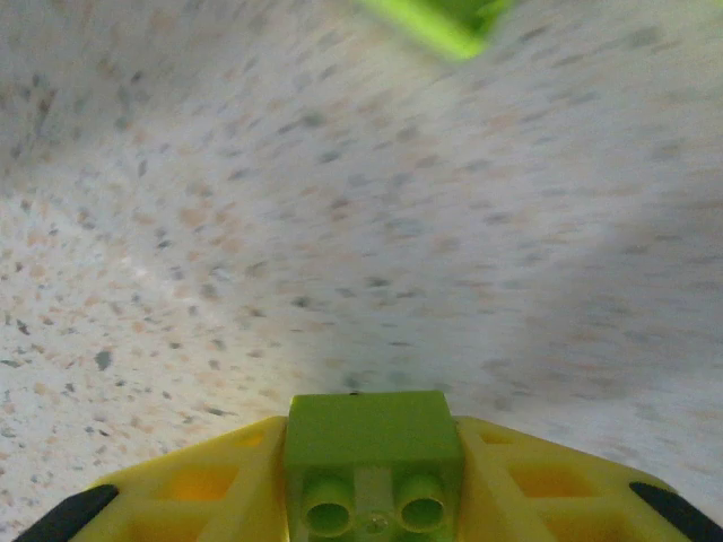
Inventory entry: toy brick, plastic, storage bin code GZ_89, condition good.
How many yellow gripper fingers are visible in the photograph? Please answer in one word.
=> Two
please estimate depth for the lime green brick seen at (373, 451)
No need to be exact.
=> Approx. 3 in
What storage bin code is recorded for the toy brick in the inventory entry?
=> GZ_89
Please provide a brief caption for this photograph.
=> Gripper holding a green brick above a speckled surface
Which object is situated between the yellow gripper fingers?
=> A green toy brick
